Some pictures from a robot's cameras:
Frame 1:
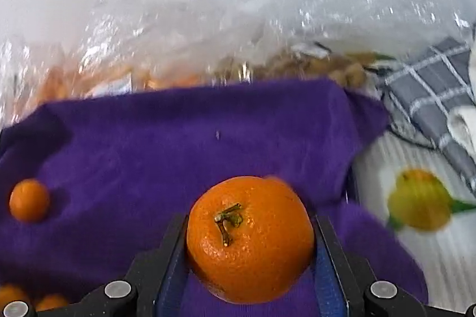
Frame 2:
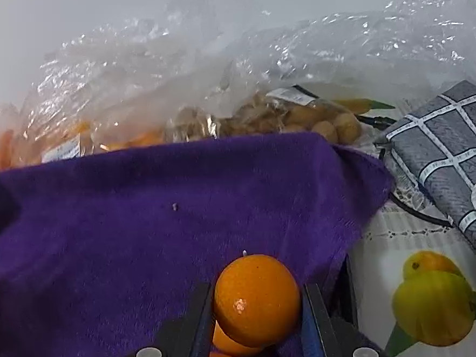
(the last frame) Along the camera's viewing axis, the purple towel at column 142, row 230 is 0.229m out.
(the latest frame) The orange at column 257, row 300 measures 0.029m across.
